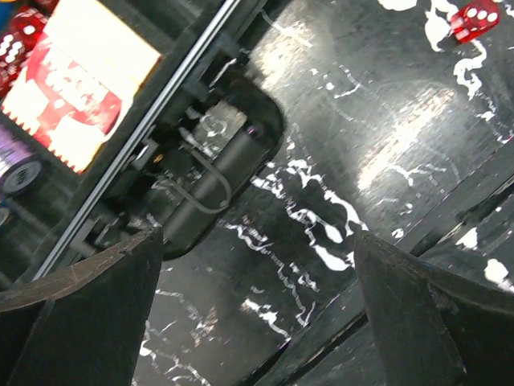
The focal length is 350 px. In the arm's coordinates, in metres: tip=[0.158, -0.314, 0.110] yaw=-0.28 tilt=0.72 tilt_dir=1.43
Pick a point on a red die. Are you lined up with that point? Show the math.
Red die: at (475, 19)
Where the gripper would land if it went straight down: (274, 200)
Gap right in the image ≈ 0.109 m
Gap up in the image ≈ 0.105 m
Image right, in the arm's axes = (cos(yaw), sin(yaw)) = (cos(-0.28), sin(-0.28)) = (0.961, -0.276)
Image up, in the arm's axes = (-sin(yaw), cos(yaw)) = (0.276, 0.961)
Move = gap right × image right + gap up × image up = 0.109 × (0.961, -0.276) + 0.105 × (0.276, 0.961) = (0.134, 0.071) m
Goal = tip + move = (0.158, -0.314) + (0.134, 0.071) = (0.292, -0.243) m
Distance to move = √(0.134² + 0.071²) = 0.152 m
Lined up (within 0.02 m)? 0.152 ≥ 0.02, so no
